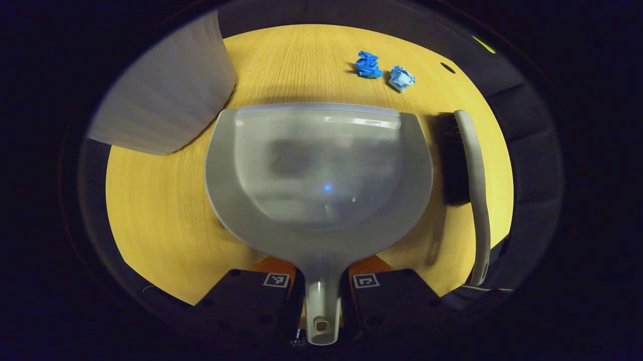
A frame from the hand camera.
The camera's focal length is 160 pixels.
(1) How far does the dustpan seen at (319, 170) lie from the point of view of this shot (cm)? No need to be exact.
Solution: 15 cm
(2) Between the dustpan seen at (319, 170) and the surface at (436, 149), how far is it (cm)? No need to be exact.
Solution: 18 cm
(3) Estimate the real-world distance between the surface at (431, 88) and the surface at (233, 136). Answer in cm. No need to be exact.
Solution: 34 cm
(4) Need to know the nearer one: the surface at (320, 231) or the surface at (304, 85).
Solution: The surface at (320, 231)
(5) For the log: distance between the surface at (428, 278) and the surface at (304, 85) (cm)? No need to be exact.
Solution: 38 cm
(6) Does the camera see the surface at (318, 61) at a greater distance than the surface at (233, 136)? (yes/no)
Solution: Yes
